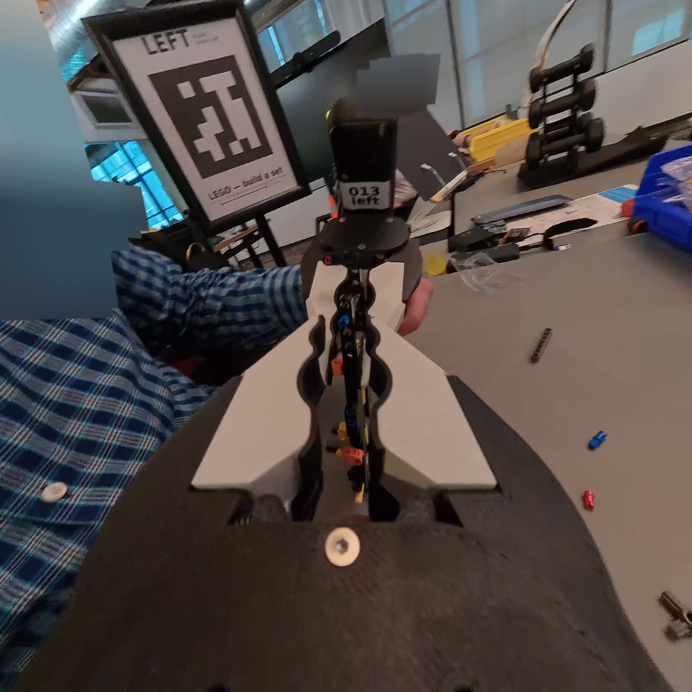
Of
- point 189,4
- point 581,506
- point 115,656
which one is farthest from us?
point 189,4

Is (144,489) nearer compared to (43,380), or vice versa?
(144,489)

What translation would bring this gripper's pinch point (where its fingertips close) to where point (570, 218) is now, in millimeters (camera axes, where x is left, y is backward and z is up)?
(-484, -474, 261)

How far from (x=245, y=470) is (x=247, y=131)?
2.205 ft

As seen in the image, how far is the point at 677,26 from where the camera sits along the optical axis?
313.7 centimetres

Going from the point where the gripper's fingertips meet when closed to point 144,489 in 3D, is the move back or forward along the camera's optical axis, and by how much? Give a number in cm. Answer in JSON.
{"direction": "back", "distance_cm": 9.1}

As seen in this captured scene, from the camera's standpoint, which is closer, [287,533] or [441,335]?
[287,533]

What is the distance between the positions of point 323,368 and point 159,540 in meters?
0.130

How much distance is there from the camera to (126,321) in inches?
11.30

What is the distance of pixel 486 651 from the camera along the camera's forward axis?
3.9cm

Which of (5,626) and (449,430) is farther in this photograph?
(5,626)

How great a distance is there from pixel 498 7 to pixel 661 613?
17.705ft

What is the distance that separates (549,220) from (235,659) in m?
0.842

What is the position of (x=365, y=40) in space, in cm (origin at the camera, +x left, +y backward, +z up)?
(-18.0, -270.7, 284.9)

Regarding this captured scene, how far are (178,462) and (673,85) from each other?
584.6 centimetres

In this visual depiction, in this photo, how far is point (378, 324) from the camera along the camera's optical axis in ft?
0.401

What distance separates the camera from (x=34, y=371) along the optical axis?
194mm

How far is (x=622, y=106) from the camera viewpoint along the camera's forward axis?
3512 mm

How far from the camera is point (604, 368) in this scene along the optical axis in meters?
0.275

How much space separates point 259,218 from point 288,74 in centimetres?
342.8

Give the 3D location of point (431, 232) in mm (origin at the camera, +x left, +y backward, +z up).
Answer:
(-265, -902, 353)

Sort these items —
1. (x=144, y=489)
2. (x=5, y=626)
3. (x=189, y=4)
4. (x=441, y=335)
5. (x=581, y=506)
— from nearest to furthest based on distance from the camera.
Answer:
(x=144, y=489)
(x=5, y=626)
(x=581, y=506)
(x=441, y=335)
(x=189, y=4)

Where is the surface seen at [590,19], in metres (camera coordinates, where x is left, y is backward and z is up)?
(-2.728, -3.244, 3.646)

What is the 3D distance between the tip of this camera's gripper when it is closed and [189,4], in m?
0.655

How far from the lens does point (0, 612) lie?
0.471ft

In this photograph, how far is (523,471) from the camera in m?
0.066

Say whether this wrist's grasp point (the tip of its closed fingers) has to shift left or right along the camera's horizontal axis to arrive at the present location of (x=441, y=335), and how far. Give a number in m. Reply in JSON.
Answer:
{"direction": "right", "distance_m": 0.134}
